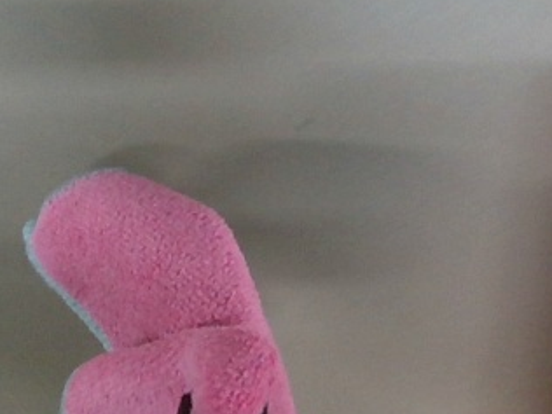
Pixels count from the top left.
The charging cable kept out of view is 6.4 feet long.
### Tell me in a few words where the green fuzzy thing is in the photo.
It's pink, not green; lower left.

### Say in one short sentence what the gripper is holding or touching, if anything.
No gripper fingers are visible, so nothing can be seen being held or touched.

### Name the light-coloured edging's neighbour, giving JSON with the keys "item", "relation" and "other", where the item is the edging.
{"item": "pale blue edging", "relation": "next to", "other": "pink fuzzy fabric"}

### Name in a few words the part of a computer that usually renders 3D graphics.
The graphics processor (GPU)

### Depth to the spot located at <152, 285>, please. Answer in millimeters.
172

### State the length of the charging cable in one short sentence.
The charging cable is 6.4 feet long.

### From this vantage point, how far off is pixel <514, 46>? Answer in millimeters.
266

